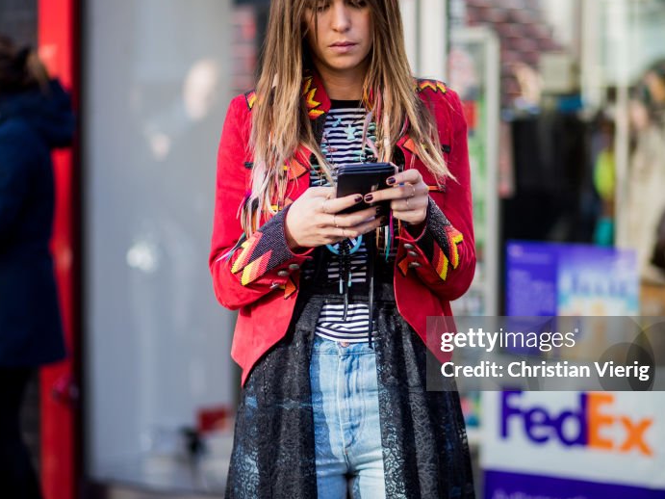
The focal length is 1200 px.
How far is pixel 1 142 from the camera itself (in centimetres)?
456

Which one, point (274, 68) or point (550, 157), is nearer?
point (274, 68)

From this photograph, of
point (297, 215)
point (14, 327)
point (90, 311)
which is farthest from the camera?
point (90, 311)

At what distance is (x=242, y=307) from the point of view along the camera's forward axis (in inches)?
98.3

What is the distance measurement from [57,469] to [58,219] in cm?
111

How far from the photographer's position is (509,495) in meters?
4.61

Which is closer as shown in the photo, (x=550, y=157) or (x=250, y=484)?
(x=250, y=484)

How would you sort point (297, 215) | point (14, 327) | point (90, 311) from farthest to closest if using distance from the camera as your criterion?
point (90, 311) > point (14, 327) > point (297, 215)

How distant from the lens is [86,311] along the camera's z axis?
17.6ft

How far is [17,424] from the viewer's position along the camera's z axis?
4688 mm

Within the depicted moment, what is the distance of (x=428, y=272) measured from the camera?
2.39 metres

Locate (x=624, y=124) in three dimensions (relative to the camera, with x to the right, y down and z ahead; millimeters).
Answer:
(1557, -665, 6383)

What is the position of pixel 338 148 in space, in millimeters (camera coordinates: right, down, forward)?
(12, -207, 2464)

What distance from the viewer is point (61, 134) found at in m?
4.77

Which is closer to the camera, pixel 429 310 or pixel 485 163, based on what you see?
pixel 429 310

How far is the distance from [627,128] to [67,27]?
3.00 meters

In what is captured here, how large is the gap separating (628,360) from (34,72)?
290 centimetres

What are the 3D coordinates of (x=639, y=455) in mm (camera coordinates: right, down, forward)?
(1130, 757, 4408)

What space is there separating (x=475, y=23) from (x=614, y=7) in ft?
6.51

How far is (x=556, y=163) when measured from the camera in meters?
5.61

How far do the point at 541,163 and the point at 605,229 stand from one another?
86 centimetres

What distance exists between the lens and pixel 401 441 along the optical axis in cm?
237

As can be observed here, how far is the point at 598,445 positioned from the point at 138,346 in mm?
2335
